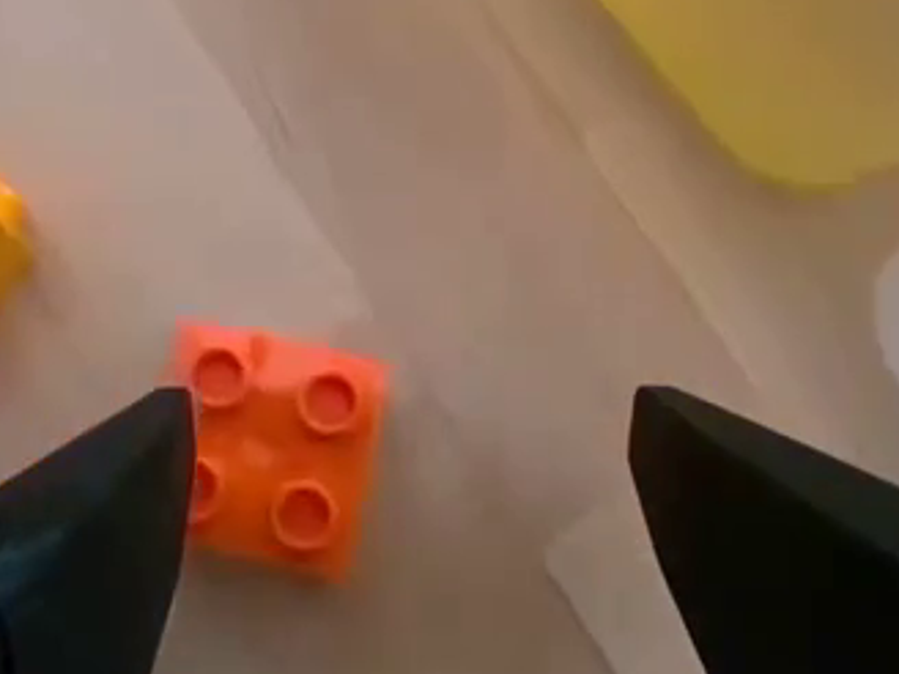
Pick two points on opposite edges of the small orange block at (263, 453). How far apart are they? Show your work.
Actual size ≈ 3.1 cm
Endpoints: (241, 555), (289, 341)
Size in the image = √((289 - 241)² + (555 - 341)²) = 219 px
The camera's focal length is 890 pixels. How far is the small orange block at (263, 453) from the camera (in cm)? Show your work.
Distance = focal length · actual size / size in the image = 890 · 3.1 / 219 = 12.6 cm
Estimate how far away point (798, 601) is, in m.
0.076
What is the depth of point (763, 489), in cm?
8.1
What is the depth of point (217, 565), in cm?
14.2
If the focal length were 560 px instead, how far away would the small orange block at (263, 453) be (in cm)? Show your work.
Distance = focal length · actual size / size in the image = 560 · 3.1 / 219 = 7.9 cm
